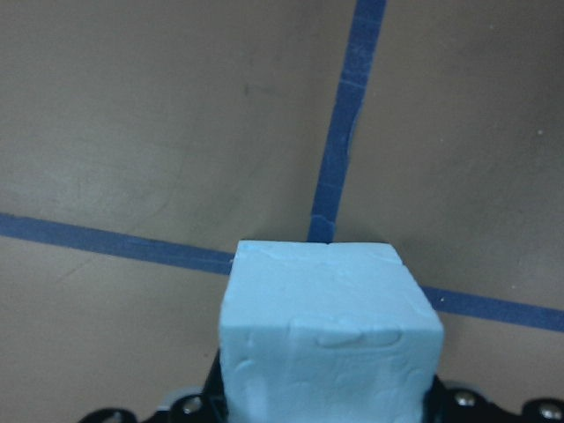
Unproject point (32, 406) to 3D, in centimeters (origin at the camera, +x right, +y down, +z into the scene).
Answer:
(-11.7, 9.0, 18.4)

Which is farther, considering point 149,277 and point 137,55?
point 149,277

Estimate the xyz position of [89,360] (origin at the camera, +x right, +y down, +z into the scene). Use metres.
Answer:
(-0.086, 0.066, 0.177)

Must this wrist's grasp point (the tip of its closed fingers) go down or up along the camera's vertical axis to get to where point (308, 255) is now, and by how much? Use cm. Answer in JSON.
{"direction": "up", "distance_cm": 4.4}

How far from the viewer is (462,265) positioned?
16.4cm

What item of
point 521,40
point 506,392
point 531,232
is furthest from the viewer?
point 506,392

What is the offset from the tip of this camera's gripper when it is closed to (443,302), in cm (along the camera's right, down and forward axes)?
(5.4, -2.1, 0.9)

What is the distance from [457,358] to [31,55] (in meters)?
0.20

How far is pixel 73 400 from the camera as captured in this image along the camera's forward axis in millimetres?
184

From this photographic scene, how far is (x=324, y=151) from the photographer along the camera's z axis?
15.0 cm

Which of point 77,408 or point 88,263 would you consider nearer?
point 88,263

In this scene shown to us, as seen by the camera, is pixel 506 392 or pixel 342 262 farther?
pixel 506 392

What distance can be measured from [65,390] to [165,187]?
108 mm

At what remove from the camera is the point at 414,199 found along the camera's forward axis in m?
0.16

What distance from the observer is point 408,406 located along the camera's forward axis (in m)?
0.11

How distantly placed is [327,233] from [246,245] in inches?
1.27

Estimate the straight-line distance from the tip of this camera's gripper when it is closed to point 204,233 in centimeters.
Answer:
6.6

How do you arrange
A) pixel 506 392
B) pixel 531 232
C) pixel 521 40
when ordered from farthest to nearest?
pixel 506 392
pixel 531 232
pixel 521 40

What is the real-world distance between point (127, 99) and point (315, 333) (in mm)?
104

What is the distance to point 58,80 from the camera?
0.14 meters

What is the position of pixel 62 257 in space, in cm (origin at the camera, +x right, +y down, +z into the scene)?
(-9.0, 2.0, 16.3)

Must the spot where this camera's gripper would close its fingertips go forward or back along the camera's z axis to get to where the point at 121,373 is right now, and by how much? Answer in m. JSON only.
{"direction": "forward", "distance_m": 0.020}

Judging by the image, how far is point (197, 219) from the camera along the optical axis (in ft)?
0.52

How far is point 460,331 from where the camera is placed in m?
0.17

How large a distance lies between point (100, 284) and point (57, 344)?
3.6 centimetres

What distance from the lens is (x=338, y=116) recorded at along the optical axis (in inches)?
5.78

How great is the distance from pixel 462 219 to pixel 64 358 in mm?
177
